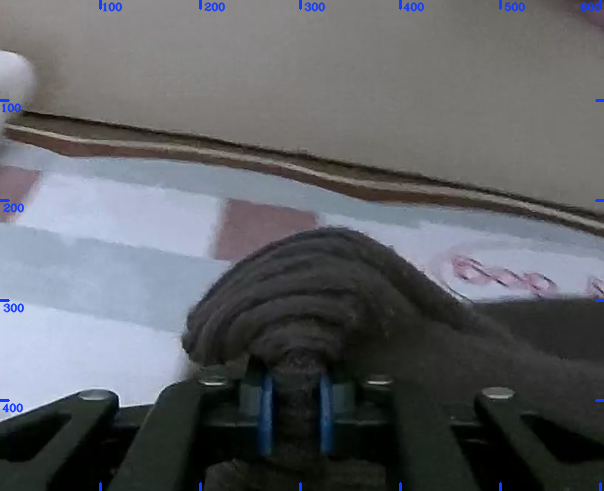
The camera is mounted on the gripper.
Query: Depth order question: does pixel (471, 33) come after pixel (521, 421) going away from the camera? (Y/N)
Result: Y
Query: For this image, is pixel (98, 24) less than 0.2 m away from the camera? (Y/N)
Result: N
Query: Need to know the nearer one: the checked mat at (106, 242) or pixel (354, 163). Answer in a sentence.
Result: When the checked mat at (106, 242) and pixel (354, 163) are compared by distance to the camera, the closer is the checked mat at (106, 242).
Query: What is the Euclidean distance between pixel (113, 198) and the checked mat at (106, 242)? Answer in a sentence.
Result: Measured in 3D, the distance from pixel (113, 198) to the checked mat at (106, 242) is 0.048 m.
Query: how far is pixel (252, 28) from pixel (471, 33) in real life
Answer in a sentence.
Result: Taking depth into account, pixel (471, 33) and pixel (252, 28) are 0.163 m apart.
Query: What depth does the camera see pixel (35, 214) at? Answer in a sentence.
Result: From where the picture was taken, pixel (35, 214) is about 0.356 m away.
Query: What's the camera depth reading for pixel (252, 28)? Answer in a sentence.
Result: The distance from the camera to pixel (252, 28) comes out to 0.396 m.
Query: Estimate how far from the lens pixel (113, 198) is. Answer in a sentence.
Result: The camera sees pixel (113, 198) at a depth of 0.383 m.
